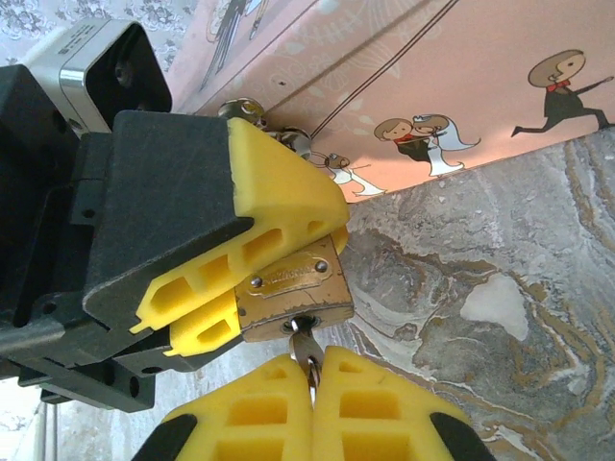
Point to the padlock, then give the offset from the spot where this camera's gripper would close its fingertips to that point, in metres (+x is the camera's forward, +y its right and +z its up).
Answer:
(293, 288), offset (-0.001, -0.005, 0.021)

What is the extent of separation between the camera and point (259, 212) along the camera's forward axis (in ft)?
0.285

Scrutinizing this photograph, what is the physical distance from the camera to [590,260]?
0.333 ft

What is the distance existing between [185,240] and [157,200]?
1.5 cm

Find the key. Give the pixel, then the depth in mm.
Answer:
(306, 344), 88 mm

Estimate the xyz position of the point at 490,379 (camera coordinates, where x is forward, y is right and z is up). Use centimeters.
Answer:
(10.9, 5.3, -4.4)

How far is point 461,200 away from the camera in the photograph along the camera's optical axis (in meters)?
0.140

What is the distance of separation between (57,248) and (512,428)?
0.129m

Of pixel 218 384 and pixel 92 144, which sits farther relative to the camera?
pixel 218 384

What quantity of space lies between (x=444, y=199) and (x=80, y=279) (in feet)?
0.407

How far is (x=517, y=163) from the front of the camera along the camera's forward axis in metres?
0.129

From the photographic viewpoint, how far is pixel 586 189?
10.9 cm

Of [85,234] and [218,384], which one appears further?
[218,384]

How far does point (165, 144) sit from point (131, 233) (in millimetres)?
30

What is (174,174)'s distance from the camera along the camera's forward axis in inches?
3.68

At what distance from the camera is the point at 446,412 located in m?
0.063

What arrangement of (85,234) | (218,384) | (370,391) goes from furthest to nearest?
1. (218,384)
2. (85,234)
3. (370,391)

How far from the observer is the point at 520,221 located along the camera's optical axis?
0.120 m

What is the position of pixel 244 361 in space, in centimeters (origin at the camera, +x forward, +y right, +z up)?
(20.5, -3.5, -7.2)
